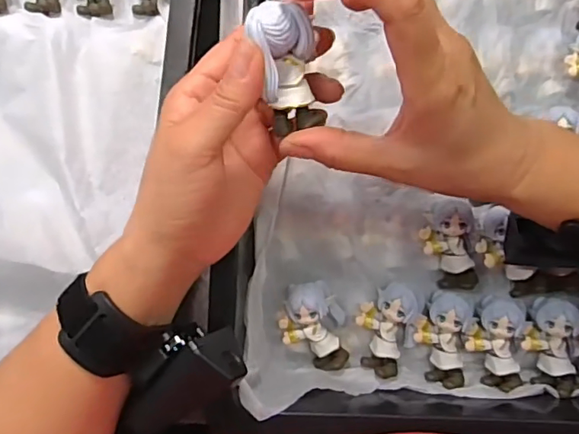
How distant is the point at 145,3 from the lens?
0.389 m

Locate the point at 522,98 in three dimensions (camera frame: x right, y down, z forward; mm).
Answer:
(175, -89, 399)

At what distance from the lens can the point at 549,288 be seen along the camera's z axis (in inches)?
14.32

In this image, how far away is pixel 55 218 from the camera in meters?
0.354

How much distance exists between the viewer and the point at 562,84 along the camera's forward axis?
15.64 inches

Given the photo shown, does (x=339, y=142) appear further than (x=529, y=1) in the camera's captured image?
No

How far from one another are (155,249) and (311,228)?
0.155 m

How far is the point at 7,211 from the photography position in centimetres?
35.8

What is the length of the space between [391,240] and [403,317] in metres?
0.058

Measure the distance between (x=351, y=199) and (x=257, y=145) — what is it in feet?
0.384

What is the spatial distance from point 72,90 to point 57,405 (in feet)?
0.691

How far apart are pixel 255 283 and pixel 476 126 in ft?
0.610

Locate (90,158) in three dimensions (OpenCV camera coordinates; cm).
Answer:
(-13.5, -3.9, 35.8)

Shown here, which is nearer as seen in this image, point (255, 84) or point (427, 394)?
point (255, 84)

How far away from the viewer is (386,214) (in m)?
0.387

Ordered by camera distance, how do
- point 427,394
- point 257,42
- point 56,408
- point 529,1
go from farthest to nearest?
point 529,1 > point 427,394 > point 56,408 > point 257,42

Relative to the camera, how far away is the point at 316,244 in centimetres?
38.4

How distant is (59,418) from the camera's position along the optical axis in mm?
273

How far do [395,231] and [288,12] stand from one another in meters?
0.194

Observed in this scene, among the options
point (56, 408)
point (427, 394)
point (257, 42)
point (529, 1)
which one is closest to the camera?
point (257, 42)

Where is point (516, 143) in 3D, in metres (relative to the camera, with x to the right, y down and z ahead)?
(0.113, -0.037, 0.263)

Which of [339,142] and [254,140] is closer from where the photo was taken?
[339,142]

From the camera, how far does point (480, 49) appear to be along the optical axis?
15.45 inches
